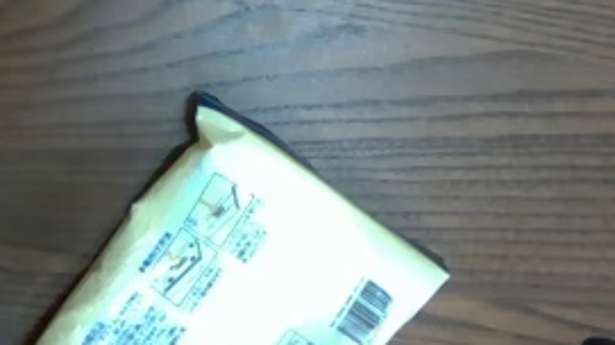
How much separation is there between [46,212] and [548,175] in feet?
0.78

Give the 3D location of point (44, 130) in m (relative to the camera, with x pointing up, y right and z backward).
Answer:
(0.019, -0.119, -0.320)

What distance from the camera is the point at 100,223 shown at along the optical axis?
1.091 feet

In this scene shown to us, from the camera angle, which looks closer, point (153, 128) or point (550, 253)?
point (153, 128)

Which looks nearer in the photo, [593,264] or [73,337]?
[73,337]

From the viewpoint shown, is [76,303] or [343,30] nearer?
[76,303]

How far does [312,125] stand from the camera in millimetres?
350

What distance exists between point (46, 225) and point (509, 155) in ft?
0.72

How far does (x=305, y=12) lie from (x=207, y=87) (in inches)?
2.23

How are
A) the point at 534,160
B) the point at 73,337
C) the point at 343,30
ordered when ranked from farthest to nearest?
the point at 534,160
the point at 343,30
the point at 73,337

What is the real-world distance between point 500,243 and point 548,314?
43 mm

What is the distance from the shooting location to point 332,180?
356mm

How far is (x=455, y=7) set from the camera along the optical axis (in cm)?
35.8

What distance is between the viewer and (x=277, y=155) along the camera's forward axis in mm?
322

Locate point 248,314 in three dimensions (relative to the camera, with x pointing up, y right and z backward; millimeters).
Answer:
(-61, -27, -323)

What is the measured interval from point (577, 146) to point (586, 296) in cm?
7.4

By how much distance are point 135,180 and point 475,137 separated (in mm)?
162

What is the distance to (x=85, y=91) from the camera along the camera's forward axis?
0.32m

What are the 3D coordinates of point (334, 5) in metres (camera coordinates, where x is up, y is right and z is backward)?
(0.077, 0.012, -0.344)

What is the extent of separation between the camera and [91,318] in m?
0.32

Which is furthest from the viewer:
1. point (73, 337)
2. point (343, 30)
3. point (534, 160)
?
point (534, 160)

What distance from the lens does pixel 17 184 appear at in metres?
0.32

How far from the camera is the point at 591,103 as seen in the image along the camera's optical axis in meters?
0.38
